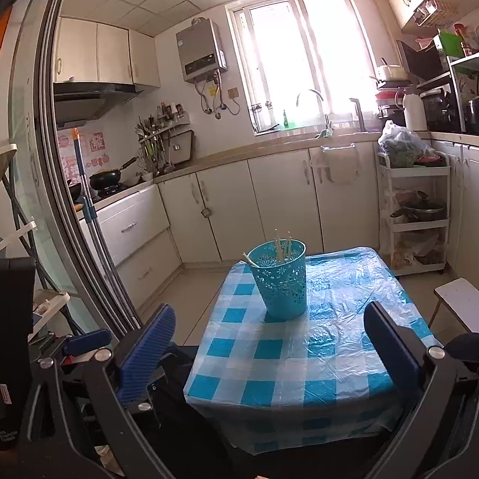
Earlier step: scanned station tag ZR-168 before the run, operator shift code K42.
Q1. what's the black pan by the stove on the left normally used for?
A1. Frying or cooking food

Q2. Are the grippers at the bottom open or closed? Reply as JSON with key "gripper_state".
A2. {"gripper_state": "open"}

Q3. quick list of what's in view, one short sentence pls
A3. A teal basket with sticks on a table with a checked cloth, white cabinets, a wall-mounted water heater, a window, a pan and a white shelf cart.

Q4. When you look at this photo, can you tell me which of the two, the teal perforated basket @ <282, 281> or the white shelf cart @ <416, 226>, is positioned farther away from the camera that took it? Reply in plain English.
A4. Looking at the teal perforated basket @ <282, 281> and the white shelf cart @ <416, 226>, the one further back is the white shelf cart.

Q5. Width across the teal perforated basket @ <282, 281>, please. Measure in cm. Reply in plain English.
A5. The teal perforated basket @ <282, 281> is roughly 11.2 cm across.

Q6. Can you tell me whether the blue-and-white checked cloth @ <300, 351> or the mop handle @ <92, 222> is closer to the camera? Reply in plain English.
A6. The blue-and-white checked cloth @ <300, 351> and the mop handle @ <92, 222> differ in depth, and the closer of them is the blue-and-white checked cloth.

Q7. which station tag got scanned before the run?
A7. ZR-168

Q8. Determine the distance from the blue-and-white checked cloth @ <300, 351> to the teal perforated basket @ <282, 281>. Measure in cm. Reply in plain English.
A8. As the crow flies, the blue-and-white checked cloth @ <300, 351> to the teal perforated basket @ <282, 281> is 15.2 cm.

